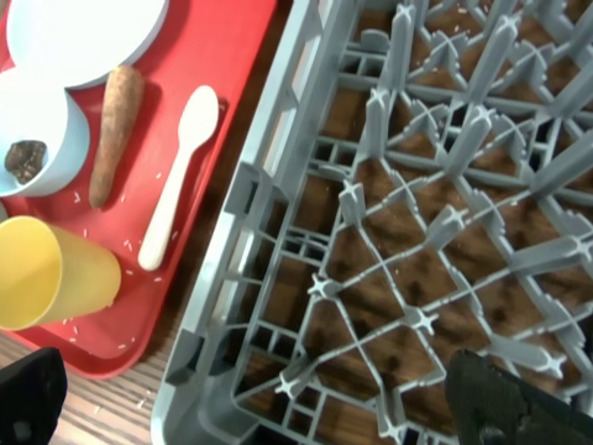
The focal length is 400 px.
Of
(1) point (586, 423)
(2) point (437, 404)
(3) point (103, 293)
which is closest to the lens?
(1) point (586, 423)

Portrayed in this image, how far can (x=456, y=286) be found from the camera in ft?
0.913

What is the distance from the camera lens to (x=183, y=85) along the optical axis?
348mm

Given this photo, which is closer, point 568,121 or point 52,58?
point 568,121

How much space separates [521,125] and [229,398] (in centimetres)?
26.0

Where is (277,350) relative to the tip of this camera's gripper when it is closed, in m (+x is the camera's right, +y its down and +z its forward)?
(-0.004, 0.056, 0.189)

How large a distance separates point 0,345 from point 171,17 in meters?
0.342

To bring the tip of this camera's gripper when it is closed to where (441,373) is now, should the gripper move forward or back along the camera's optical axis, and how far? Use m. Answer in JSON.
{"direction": "forward", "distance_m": 0.155}

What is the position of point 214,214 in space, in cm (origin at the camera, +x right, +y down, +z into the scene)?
(-6.7, -0.6, 31.9)

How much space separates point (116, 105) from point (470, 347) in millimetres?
324

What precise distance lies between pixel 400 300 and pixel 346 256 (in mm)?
50

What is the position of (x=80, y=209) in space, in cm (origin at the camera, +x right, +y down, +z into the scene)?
(-19.5, -1.2, 34.3)

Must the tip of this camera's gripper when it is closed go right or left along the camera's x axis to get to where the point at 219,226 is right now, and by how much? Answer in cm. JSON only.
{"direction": "left", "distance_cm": 3.2}

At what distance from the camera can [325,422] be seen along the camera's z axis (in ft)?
0.901

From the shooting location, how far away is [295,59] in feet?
0.771

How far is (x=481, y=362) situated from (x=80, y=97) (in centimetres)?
40.2

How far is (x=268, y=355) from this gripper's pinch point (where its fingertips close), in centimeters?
19.2

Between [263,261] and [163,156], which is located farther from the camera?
[163,156]

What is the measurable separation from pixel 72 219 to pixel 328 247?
0.766 ft

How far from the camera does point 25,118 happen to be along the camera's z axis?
0.352 metres

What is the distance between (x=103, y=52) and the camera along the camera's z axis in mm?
368

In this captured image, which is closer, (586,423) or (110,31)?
(586,423)

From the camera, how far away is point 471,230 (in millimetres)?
284

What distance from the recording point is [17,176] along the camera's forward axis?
345mm

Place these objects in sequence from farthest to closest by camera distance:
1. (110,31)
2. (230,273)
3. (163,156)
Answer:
(110,31), (163,156), (230,273)

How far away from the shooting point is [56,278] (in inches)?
11.88

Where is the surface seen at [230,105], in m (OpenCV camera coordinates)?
(-0.054, -0.095, 0.321)
